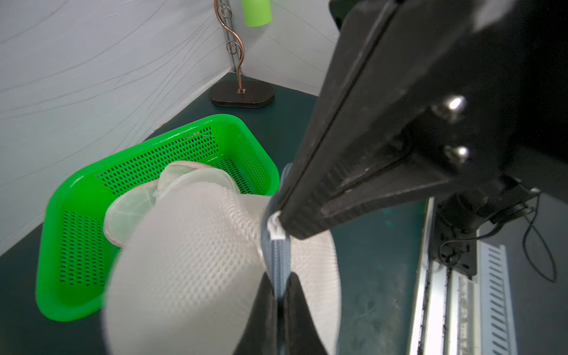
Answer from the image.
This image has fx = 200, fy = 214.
Question: Given point <78, 132> and point <79, 18>, return the one farther from the camera.
[A] point <79, 18> [B] point <78, 132>
Answer: [B]

Question: Taking depth into account, what's the distance between point <56, 145> and point <78, 132>?
[A] 2.4 centimetres [B] 1.3 centimetres [C] 4.5 centimetres [D] 0.7 centimetres
Answer: [C]

Question: Distance from camera: which is greater, point <190, 52> or point <95, 122>?
[A] point <190, 52> [B] point <95, 122>
Answer: [A]

Question: camera to point <56, 145> distance pls
[A] 28.8 centimetres [B] 42.9 centimetres [C] 19.4 centimetres [D] 63.7 centimetres
Answer: [B]

Question: Quick one: depth of point <49, 149>?
[A] 21.7 centimetres [B] 42.0 centimetres
Answer: [B]

Question: How far back from the lens is point <409, 286>?
[A] 57.2 centimetres [B] 33.9 centimetres
Answer: [B]

Question: Give me the direct distance from point <409, 286> to point <95, 122>.
[A] 35.4 centimetres [B] 73.7 centimetres
Answer: [B]

